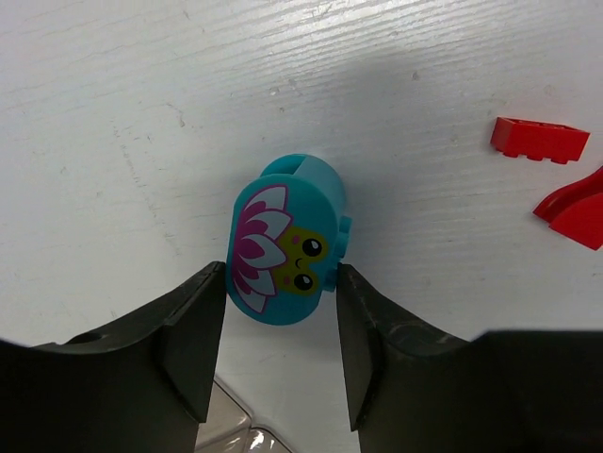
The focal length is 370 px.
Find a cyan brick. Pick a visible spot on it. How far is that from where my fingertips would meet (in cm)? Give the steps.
Where the fingertips would meet: pixel (281, 271), depth ~ 14.9 cm
Cyan brick: pixel (283, 240), depth ~ 13.3 cm
Forward = object depth - fingertip depth = 13.3 - 14.9 = -1.6 cm
Right of the fingertips ~ 0.1 cm
Down from the fingertips ~ -1.3 cm
Straight-line distance = sqrt(forward**2 + right**2 + down**2) = sqrt((-1.6)**2 + 0.1**2 + (-1.3)**2) = 2.1 cm
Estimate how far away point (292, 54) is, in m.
0.138
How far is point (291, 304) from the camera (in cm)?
14.2
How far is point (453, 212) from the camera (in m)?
0.151
